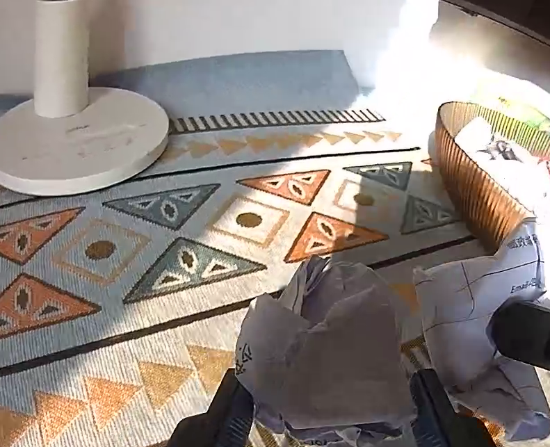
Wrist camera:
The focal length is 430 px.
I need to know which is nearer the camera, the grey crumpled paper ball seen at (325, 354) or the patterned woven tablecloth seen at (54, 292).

the grey crumpled paper ball

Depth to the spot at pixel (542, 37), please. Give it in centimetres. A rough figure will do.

48 cm

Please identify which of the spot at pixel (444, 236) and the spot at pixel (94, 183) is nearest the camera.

the spot at pixel (94, 183)

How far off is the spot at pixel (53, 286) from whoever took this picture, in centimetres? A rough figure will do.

21 cm

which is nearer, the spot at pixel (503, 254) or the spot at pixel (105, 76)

the spot at pixel (503, 254)

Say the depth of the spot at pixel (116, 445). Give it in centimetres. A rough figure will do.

15 cm

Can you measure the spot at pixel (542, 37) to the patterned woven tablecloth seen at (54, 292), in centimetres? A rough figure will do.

64 cm

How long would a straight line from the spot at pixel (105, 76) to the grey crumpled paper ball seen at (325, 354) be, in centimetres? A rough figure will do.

39 cm

